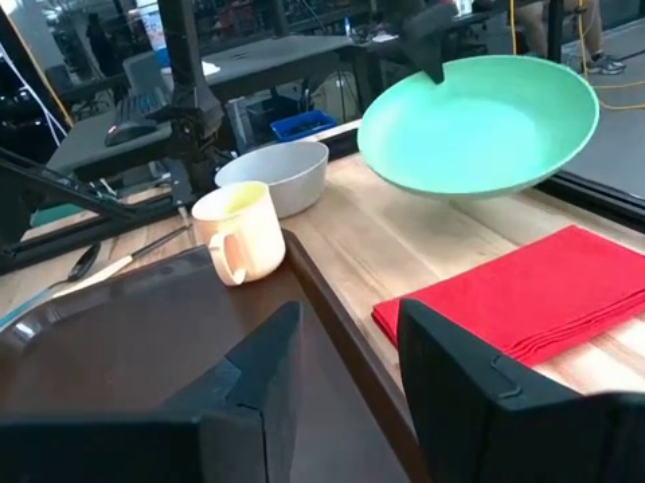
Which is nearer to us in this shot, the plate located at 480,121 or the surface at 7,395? Pretty sure it's the surface at 7,395.
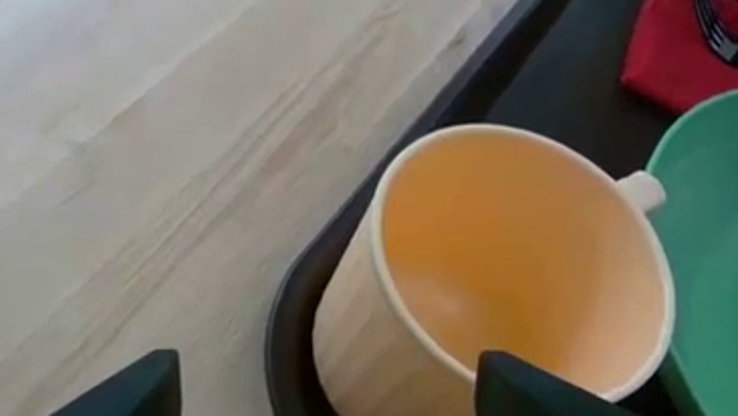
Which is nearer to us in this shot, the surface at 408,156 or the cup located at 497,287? Pretty sure it's the surface at 408,156.
